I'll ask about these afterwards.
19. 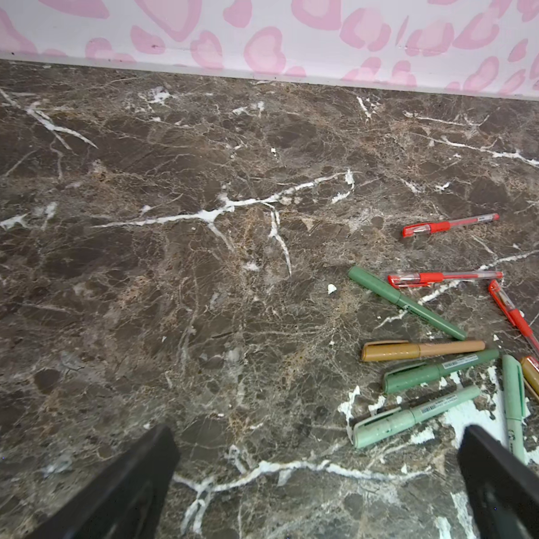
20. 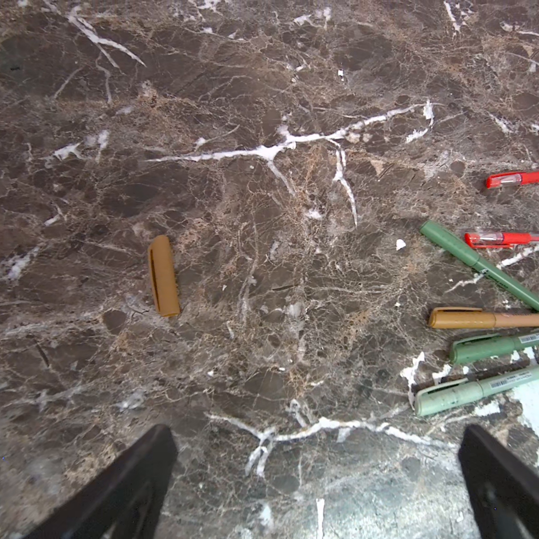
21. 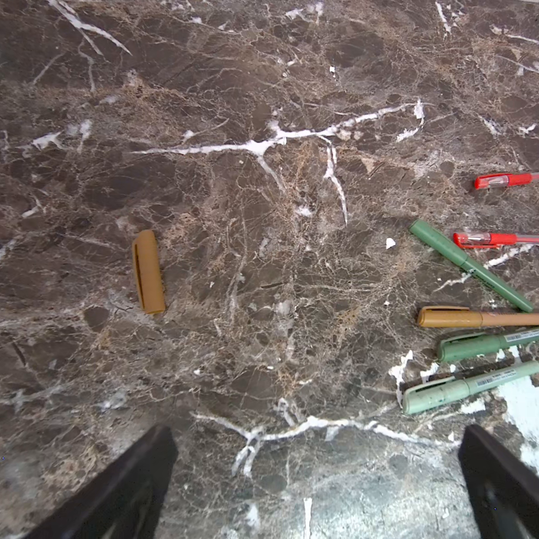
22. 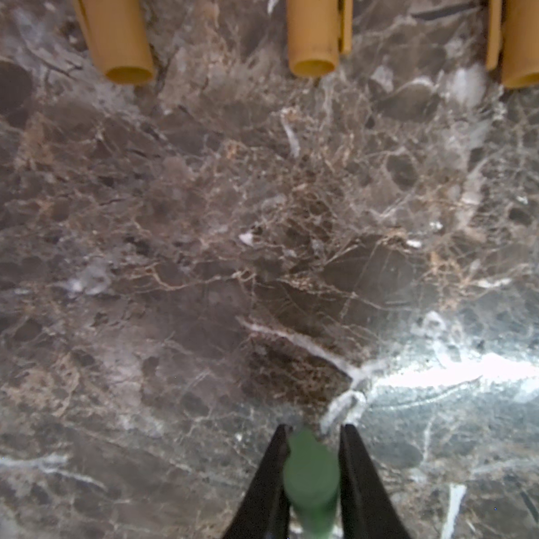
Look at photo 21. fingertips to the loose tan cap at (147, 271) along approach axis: 5 inches
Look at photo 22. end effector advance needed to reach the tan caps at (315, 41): 1 inch
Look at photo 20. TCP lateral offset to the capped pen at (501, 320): 7 inches to the right
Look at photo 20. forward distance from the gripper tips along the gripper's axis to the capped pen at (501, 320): 6 inches
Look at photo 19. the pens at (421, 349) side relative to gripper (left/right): right
